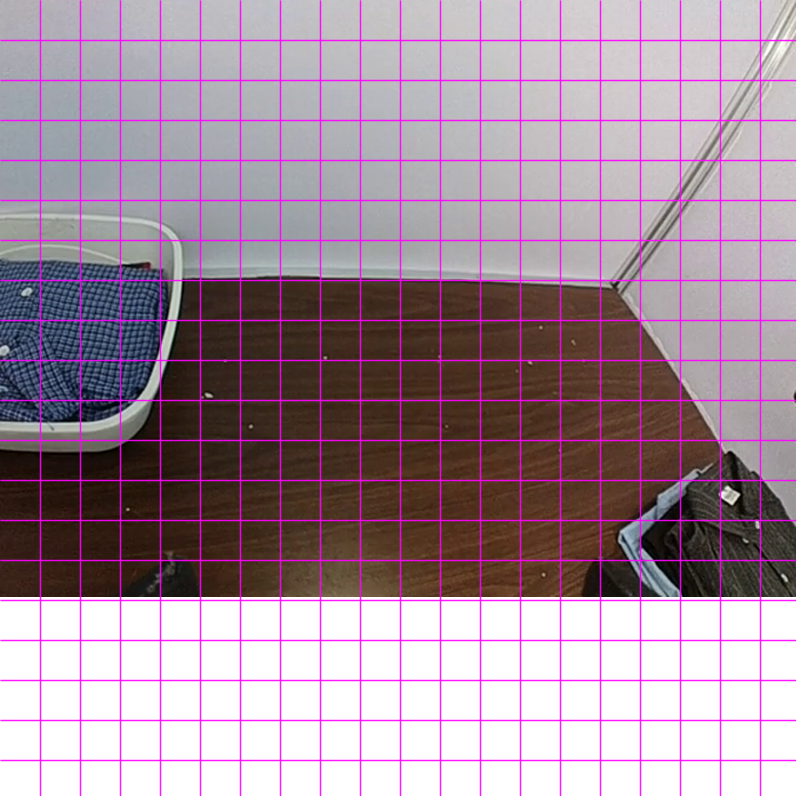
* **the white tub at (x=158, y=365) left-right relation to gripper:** left
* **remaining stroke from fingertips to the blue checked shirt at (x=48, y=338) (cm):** 27.2
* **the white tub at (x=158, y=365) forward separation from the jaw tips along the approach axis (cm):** 25.5
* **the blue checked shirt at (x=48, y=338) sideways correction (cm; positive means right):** -32.4
